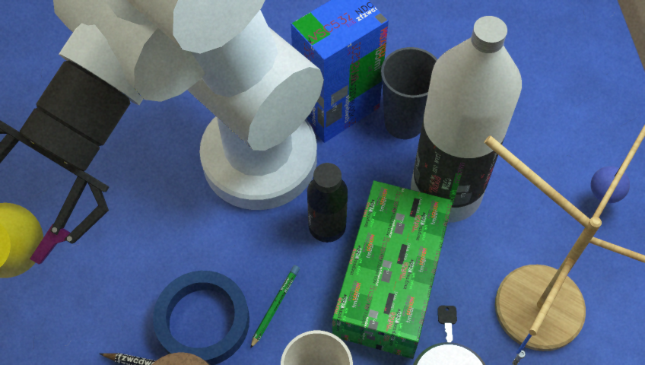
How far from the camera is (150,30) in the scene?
70.3 centimetres

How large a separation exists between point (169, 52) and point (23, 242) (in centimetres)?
21.0

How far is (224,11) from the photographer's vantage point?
67.3 centimetres

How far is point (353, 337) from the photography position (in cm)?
92.2

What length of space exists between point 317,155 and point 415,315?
26.2 cm

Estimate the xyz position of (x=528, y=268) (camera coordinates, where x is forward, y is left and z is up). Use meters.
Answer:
(0.965, -0.236, -0.098)

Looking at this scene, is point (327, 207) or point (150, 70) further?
point (327, 207)

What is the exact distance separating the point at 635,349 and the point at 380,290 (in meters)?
0.29

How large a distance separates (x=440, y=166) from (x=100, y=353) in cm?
42.6

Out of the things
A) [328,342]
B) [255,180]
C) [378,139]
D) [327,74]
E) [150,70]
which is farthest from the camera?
[378,139]

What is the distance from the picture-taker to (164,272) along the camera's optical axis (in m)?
0.98

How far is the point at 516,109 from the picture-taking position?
108.3 centimetres

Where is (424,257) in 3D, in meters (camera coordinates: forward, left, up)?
(0.919, -0.112, -0.082)

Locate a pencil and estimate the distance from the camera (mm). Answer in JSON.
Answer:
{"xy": [274, 305], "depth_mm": 951}

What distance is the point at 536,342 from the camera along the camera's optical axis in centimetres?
92.4

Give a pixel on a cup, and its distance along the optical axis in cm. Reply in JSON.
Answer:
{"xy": [407, 80], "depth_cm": 103.9}

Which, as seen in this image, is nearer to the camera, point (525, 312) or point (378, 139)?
point (525, 312)

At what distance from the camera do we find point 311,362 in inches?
35.80

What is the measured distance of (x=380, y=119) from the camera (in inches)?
42.42
